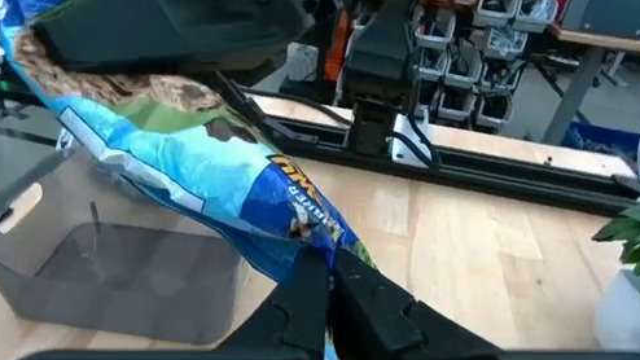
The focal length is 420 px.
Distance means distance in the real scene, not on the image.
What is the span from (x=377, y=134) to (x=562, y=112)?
2.12 meters

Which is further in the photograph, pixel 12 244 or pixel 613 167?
pixel 613 167

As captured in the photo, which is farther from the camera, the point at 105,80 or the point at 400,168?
the point at 400,168

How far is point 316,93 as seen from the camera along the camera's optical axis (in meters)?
2.47

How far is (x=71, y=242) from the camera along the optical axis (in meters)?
0.37

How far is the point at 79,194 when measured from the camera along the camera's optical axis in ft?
1.30

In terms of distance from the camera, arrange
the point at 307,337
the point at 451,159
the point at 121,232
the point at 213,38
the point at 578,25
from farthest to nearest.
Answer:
the point at 578,25 > the point at 451,159 > the point at 121,232 > the point at 213,38 > the point at 307,337

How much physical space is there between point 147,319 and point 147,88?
23.1 cm

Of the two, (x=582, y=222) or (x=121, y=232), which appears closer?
(x=121, y=232)

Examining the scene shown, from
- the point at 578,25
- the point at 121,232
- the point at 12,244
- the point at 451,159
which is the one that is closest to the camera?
the point at 12,244

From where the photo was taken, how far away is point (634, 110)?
305.2 cm

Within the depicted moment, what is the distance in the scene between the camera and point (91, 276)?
1.134 feet

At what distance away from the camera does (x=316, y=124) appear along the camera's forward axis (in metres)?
0.60

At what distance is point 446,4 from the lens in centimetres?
190.1

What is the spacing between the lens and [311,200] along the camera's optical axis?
0.342 ft

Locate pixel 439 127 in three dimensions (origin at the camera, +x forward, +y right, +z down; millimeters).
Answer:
(683, 189, -83)

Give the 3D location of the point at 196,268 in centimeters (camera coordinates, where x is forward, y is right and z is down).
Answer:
(36.9, -11.3, 8.1)

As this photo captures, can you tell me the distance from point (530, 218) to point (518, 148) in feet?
0.56

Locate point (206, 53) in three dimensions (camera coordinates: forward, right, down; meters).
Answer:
(0.124, -0.034, -0.038)

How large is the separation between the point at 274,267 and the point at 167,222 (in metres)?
0.33

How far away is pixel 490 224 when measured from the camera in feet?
1.58

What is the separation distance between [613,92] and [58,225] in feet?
12.90

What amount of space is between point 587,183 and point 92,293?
22.54 inches
